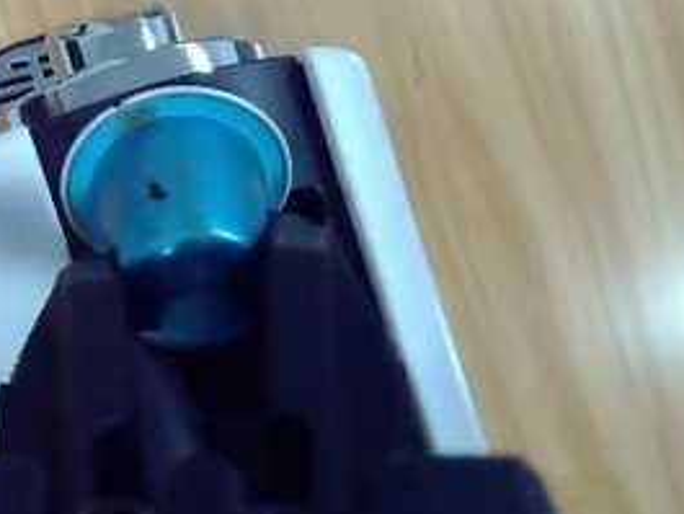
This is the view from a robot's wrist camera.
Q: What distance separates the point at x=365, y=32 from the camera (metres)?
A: ~0.38 m
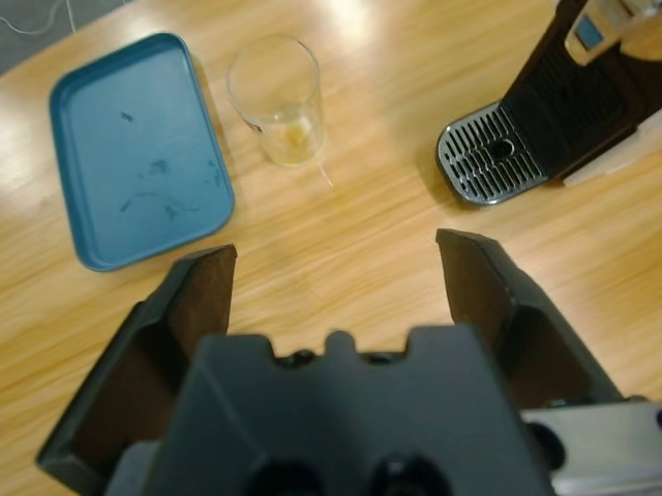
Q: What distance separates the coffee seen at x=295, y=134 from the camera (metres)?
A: ~0.25 m
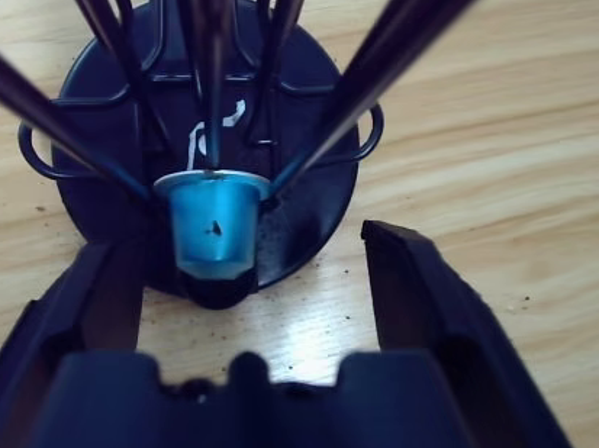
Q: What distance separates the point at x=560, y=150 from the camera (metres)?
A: ~0.19 m
